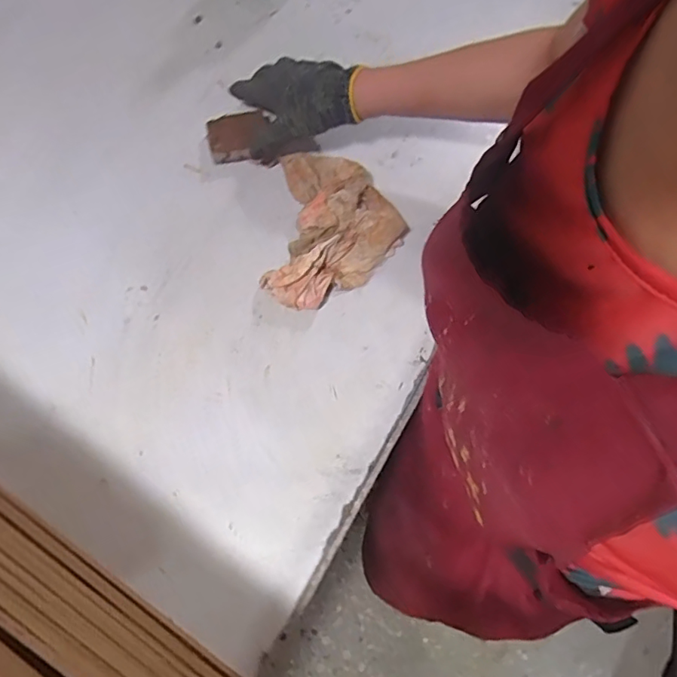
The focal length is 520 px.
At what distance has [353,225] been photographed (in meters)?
0.534

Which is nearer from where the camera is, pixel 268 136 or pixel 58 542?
pixel 58 542

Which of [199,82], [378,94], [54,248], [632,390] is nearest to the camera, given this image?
[632,390]

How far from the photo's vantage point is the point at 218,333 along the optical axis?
547 millimetres

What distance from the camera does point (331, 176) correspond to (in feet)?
1.962

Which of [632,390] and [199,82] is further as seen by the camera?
[199,82]

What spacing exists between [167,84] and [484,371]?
59.7 cm

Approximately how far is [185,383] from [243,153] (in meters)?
0.267

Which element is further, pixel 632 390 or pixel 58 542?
pixel 58 542

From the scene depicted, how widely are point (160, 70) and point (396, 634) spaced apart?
48.61 inches

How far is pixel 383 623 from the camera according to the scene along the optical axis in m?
1.234

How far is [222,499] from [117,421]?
0.130 metres

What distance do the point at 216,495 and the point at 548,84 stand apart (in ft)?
1.395

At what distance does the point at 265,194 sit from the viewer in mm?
605

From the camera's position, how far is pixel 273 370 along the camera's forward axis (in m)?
0.537

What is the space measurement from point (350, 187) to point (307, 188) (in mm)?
61

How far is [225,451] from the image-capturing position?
507mm

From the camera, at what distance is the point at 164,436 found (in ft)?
1.678

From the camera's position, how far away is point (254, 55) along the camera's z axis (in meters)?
0.660

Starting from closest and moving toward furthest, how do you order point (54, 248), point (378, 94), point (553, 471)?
point (553, 471) → point (378, 94) → point (54, 248)

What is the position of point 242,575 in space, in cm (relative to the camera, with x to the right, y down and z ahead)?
(-8.9, 22.1, 48.5)

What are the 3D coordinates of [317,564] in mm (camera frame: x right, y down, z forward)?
(-20, 210, 485)

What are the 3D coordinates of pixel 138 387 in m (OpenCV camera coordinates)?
(-0.202, 0.050, 0.526)
